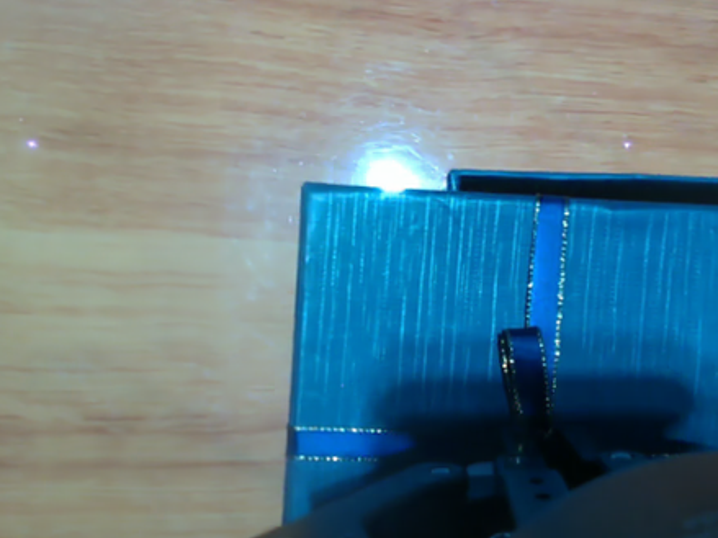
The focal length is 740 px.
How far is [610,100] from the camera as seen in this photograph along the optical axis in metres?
0.334

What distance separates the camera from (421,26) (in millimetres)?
340

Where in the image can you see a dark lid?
[422, 321]

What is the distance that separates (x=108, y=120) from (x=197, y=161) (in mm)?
43

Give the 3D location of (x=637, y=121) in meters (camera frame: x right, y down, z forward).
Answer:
(0.128, -0.068, 0.333)

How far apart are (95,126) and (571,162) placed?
21.7 centimetres

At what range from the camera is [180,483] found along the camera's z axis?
33.7cm

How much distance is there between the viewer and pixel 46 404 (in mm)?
342

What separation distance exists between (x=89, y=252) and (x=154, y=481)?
106 mm

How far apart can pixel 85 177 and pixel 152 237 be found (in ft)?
0.133

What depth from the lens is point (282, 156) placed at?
341 mm

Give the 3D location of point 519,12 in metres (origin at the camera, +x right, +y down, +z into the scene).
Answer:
(0.074, -0.118, 0.338)

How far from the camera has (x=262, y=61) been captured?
343 mm

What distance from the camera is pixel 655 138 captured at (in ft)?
1.092

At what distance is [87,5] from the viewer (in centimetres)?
34.7
